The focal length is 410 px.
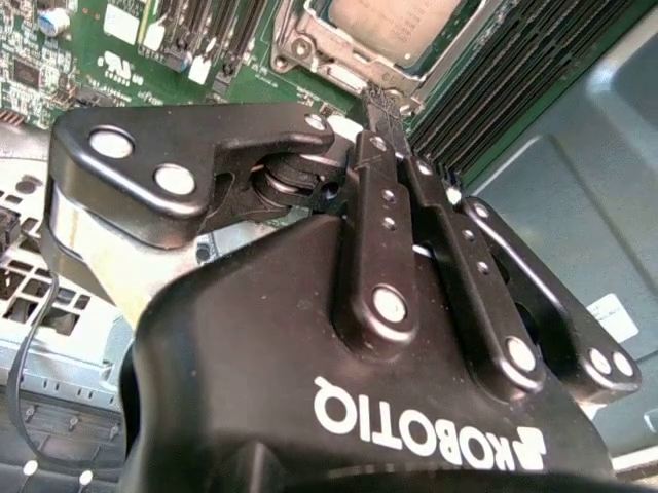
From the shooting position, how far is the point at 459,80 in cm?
18.4

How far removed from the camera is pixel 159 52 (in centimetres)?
18.2

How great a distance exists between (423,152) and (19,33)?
192mm

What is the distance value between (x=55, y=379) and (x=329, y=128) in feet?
0.762

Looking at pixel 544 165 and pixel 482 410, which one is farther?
pixel 544 165

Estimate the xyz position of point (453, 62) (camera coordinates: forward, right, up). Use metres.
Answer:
(0.179, 0.055, 0.081)

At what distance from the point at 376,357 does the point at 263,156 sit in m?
0.055

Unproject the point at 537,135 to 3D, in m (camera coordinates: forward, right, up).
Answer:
(0.195, 0.101, 0.053)

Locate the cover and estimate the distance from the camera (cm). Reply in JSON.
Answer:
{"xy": [359, 64], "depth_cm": 17.5}

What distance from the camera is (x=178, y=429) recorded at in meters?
0.047

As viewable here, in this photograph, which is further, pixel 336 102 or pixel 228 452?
pixel 336 102

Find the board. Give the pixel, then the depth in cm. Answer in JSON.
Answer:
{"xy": [123, 62], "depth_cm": 18.5}

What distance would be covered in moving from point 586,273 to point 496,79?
0.094 metres

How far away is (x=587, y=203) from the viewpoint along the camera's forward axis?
0.157 m

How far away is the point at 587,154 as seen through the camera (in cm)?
16.5

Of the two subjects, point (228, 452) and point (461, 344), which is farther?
point (461, 344)

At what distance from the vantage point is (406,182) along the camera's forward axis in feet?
0.350

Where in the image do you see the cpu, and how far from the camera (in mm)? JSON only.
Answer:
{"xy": [396, 19], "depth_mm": 161}

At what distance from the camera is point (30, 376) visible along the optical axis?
23.3cm

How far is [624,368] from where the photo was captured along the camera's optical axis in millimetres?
84
